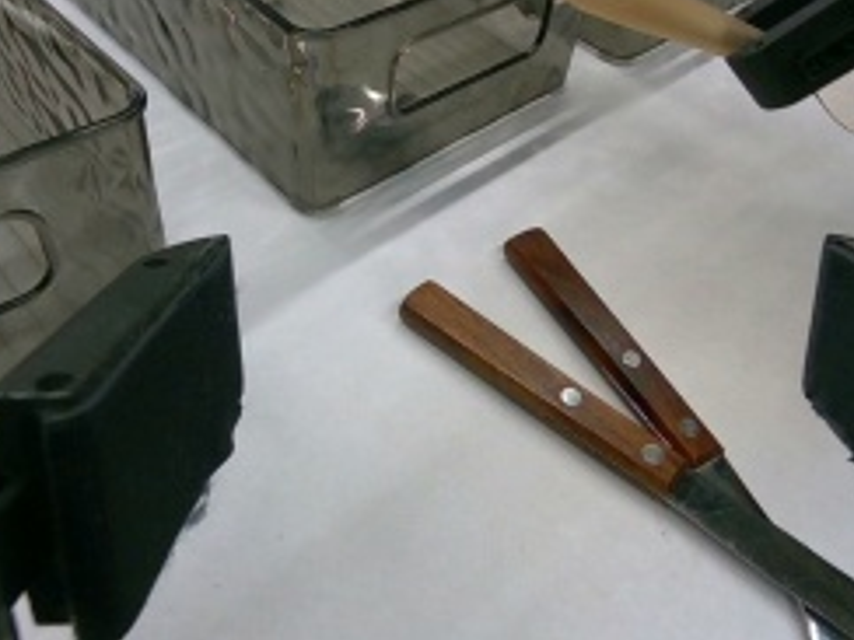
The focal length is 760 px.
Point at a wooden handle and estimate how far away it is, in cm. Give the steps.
Position in the image: (435, 316)
Edges: (407, 295), (674, 482)
Apparent size = √((674 − 407)² + (482 − 295)²) = 326 px
Real size ≈ 9.6 cm
Distance = focal length × real size / apparent size = 760 × 9.6 / 326 = 22.4 cm
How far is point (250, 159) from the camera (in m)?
0.286
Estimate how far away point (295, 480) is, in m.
0.206
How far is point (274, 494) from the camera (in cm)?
20.3
